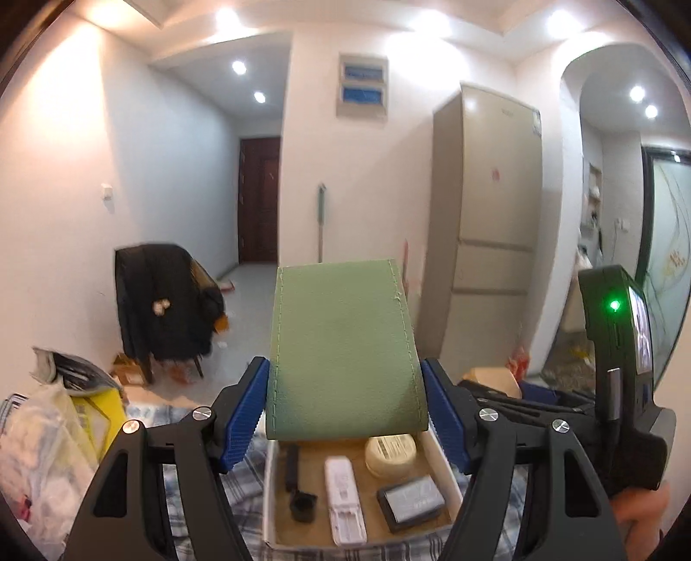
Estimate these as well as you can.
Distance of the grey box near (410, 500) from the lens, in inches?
9.7
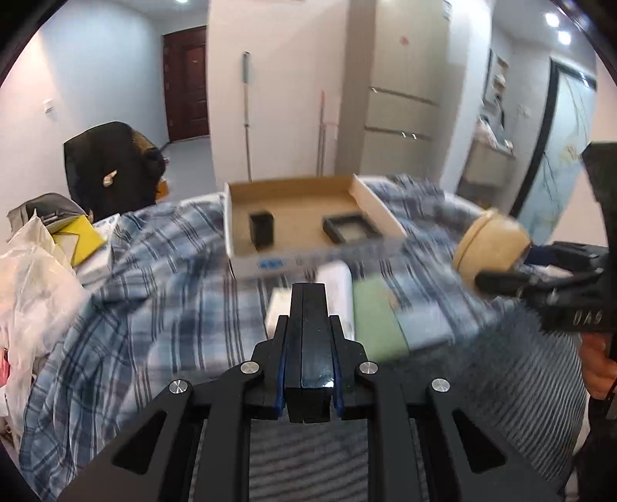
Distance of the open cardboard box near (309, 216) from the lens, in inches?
15.2
